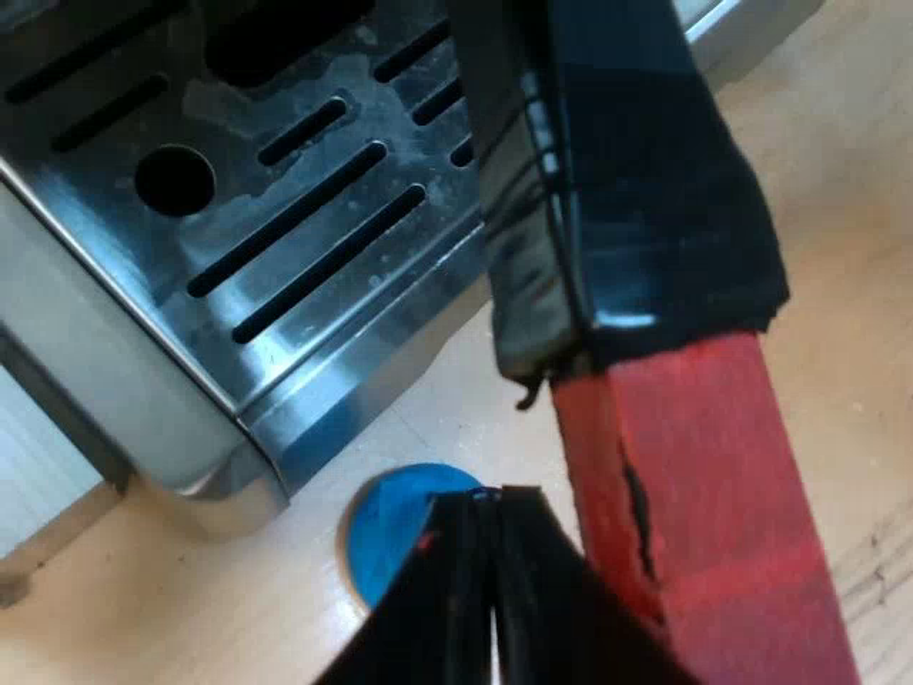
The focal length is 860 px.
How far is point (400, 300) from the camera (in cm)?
22.9
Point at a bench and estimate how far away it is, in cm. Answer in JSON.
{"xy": [842, 286], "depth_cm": 34.1}
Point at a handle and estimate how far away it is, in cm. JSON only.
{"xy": [628, 186], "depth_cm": 9.7}
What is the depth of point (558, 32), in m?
0.101
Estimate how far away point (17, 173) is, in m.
0.206
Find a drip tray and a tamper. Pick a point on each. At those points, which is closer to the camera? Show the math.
Drip tray: at (286, 214), depth ≈ 22.3 cm
Tamper: at (385, 528), depth ≈ 25.2 cm
Depths: 22.3 < 25.2
Answer: drip tray
